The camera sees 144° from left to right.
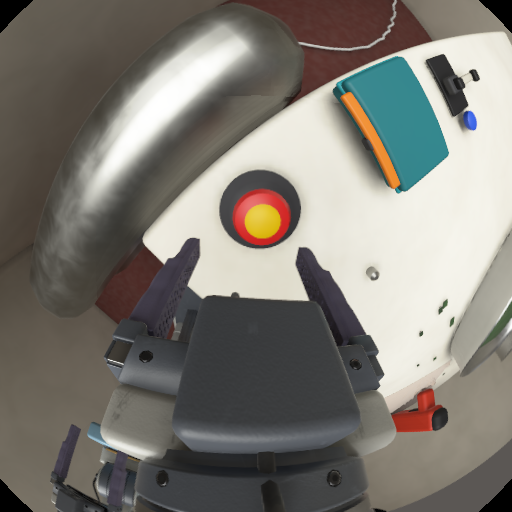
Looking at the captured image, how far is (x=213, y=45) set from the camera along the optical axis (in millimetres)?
150

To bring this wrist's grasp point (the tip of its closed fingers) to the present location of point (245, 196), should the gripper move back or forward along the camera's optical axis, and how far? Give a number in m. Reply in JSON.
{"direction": "forward", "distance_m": 0.074}

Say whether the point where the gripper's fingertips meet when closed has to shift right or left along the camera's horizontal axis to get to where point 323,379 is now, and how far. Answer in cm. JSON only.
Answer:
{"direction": "right", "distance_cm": 1.8}

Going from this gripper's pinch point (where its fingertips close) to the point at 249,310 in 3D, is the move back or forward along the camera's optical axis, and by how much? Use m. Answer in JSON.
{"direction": "back", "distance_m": 0.123}

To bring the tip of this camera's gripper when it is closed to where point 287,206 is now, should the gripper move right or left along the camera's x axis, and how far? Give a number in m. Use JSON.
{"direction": "right", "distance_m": 0.045}

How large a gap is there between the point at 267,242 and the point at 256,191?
6.7cm

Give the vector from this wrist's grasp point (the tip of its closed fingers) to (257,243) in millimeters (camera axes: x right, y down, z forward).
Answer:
(8, -12, 96)

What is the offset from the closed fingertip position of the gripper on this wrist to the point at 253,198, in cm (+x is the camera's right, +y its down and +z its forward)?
(0.3, -6.5, 6.9)

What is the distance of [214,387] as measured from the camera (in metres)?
0.03

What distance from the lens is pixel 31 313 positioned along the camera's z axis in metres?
0.74

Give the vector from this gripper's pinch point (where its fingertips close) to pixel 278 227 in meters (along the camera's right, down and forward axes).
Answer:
(0.034, -0.031, 0.081)

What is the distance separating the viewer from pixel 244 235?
258mm

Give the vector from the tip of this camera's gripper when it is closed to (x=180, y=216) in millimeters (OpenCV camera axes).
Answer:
(-113, -58, 134)

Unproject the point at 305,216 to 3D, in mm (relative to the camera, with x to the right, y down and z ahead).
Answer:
(78, -62, 310)

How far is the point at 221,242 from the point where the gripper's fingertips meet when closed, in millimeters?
166

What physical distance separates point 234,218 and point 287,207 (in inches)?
2.66

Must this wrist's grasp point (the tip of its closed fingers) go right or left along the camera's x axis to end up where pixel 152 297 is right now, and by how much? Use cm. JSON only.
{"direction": "left", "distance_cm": 4.5}

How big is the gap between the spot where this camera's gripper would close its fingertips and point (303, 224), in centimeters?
17.5

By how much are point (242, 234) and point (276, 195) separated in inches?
2.56

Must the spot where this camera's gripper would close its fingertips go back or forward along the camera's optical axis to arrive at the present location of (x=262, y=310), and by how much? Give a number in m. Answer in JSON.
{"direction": "back", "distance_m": 0.122}
